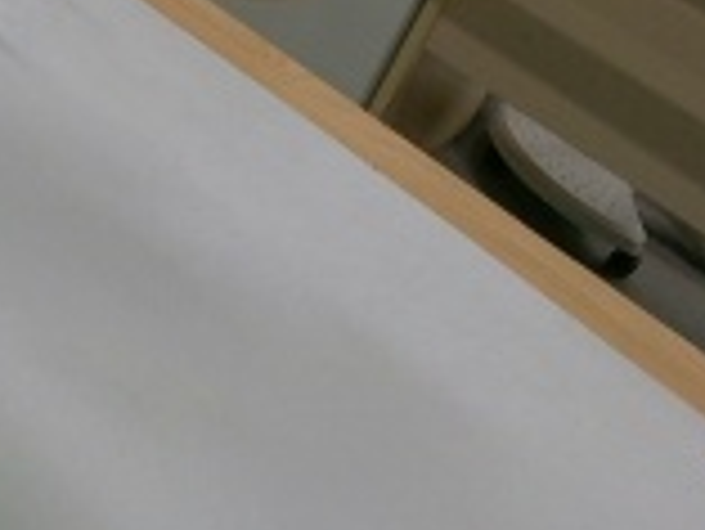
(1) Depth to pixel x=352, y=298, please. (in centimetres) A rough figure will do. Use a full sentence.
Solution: The z-distance from the camera to pixel x=352, y=298 is 38 centimeters.
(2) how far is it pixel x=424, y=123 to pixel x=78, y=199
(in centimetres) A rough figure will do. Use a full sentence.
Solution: Measured point to point, pixel x=424, y=123 and pixel x=78, y=199 are 157 centimeters apart.
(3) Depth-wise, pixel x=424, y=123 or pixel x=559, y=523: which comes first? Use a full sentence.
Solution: Of pixel x=424, y=123 and pixel x=559, y=523, the one in front from the camera's view is pixel x=559, y=523.
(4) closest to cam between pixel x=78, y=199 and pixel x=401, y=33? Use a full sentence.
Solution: Weighing pixel x=78, y=199 against pixel x=401, y=33 for camera distance, the nearer is pixel x=78, y=199.
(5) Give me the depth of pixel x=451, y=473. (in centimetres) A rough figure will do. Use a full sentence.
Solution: The range from the camera to pixel x=451, y=473 is 33 centimeters.
